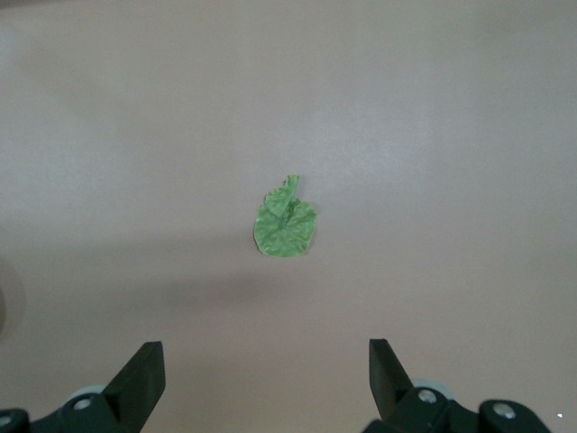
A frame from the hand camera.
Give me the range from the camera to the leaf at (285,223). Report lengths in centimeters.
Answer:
61.2 centimeters
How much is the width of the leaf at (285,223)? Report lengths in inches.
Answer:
3.8 inches
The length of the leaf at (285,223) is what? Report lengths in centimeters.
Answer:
14.5 centimeters
